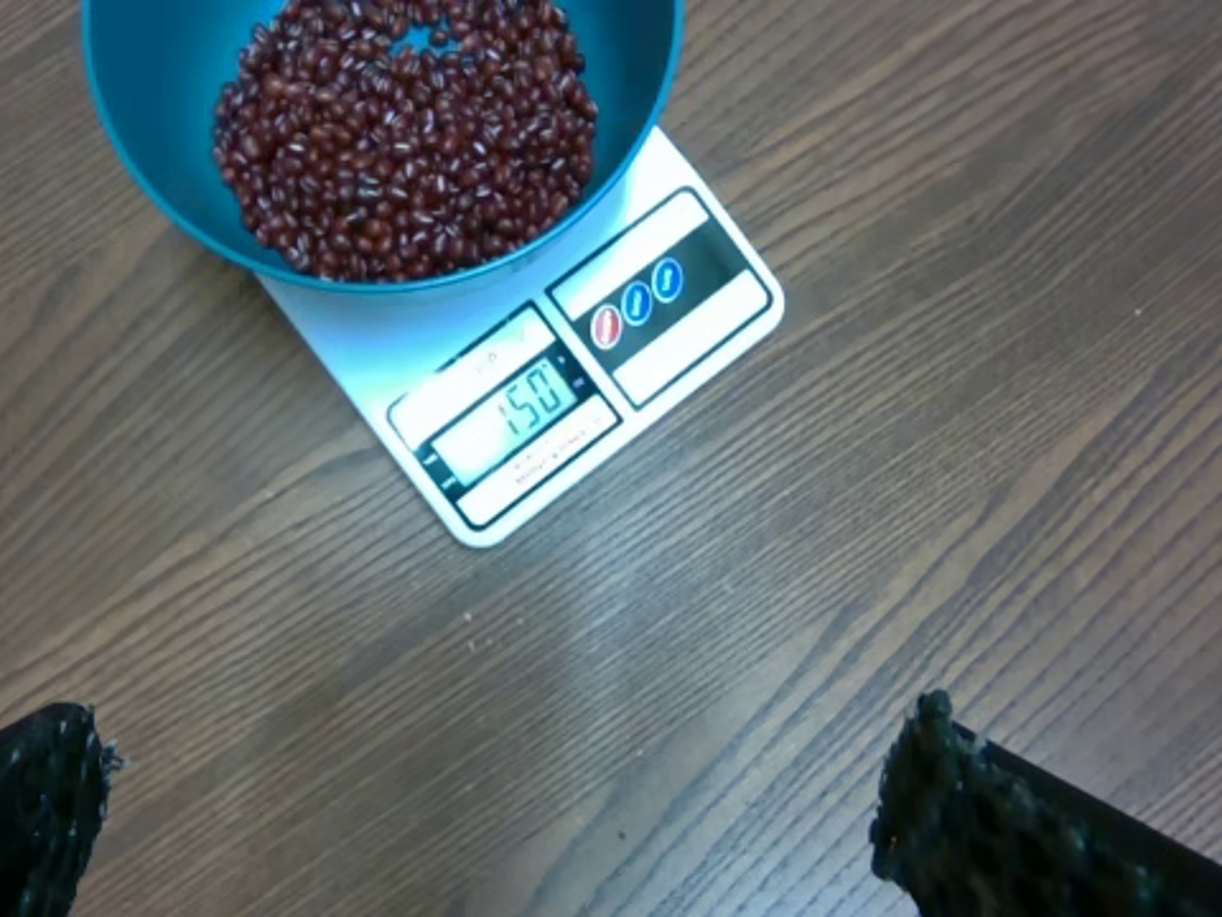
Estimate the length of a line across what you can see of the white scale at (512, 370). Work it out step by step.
Actual size ≈ 15.2 cm
Opposite edges: (366, 421), (696, 174)
Size in the image = √((696 - 366)² + (421 - 174)²) = 412 px
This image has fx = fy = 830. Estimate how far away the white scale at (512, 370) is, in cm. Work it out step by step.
Depth = focal length × actual size / size in the image = 830 × 15.2 / 412 = 30.6 cm
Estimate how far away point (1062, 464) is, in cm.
31.6
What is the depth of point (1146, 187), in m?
0.329
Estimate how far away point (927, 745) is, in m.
0.089
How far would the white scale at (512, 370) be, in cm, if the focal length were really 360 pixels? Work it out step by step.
Depth = focal length × actual size / size in the image = 360 × 15.2 / 412 = 13.3 cm
